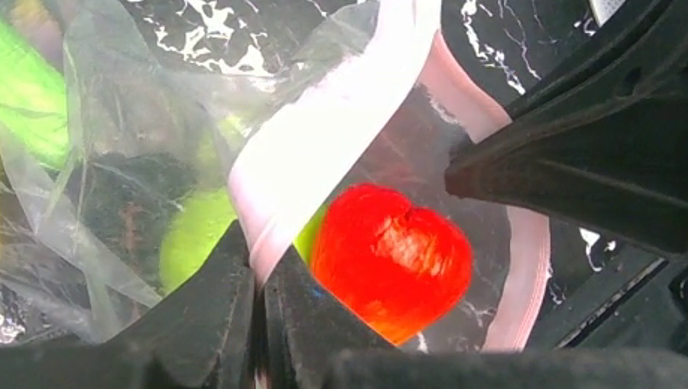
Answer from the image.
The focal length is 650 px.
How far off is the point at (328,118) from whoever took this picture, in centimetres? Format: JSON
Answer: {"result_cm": 11.6}
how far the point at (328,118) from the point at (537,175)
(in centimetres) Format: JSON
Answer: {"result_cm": 12.1}
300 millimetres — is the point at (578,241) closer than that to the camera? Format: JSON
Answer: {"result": false}
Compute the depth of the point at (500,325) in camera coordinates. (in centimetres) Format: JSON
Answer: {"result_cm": 25.3}
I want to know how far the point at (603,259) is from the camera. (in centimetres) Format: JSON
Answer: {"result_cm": 46.9}
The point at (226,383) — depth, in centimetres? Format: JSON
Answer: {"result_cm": 7.4}
